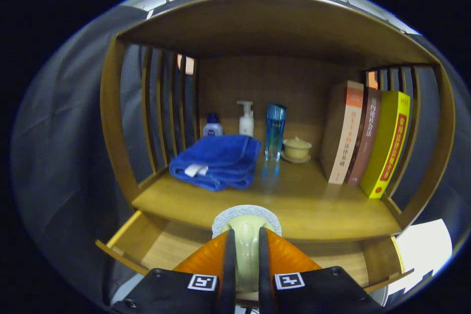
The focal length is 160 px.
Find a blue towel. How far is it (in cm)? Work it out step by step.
Location: (226, 152)
Opposite edges: (169, 166), (257, 160)
Size in the image = sqrt((257 - 169)**2 + (166 - 160)**2) = 88 px
True size ~ 19.8 cm
Depth = focal length * true size / size in the image = 160 * 19.8 / 88 = 36.0 cm
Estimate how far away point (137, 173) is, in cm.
89.3
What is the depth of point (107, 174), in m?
0.692
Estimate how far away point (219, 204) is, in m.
0.290
